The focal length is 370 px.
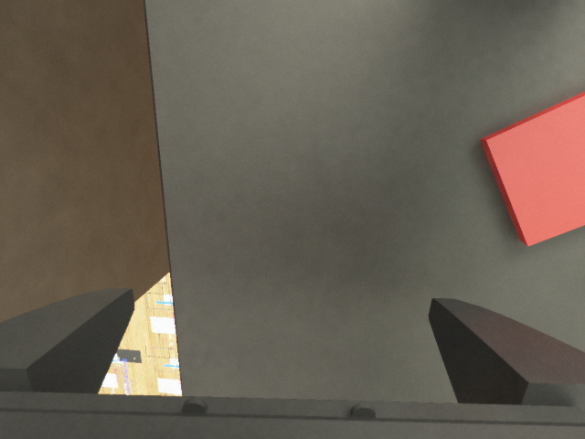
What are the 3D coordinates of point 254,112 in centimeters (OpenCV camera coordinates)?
(-1.6, -4.5, 15.5)

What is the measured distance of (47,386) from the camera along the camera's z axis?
0.277 feet

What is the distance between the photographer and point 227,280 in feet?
0.581

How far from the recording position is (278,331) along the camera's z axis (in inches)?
7.11

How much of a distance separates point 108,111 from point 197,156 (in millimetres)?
609

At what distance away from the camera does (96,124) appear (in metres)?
0.640

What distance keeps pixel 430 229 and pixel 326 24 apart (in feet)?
0.304

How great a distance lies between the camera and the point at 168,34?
0.151 metres

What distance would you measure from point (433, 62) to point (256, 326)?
5.49 inches

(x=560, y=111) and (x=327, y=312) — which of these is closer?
(x=560, y=111)

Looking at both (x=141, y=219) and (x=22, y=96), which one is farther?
(x=141, y=219)

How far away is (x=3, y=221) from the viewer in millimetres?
469

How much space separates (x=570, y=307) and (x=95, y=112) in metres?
0.698

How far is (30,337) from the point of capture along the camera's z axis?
0.091 metres

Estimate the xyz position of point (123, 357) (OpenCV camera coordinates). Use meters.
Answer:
(-0.595, 0.485, 1.303)

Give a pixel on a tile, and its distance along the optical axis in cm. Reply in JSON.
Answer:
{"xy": [542, 170], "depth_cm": 13.9}

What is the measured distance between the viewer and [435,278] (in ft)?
0.534

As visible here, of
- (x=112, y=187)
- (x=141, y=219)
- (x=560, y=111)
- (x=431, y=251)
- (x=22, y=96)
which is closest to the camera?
(x=560, y=111)
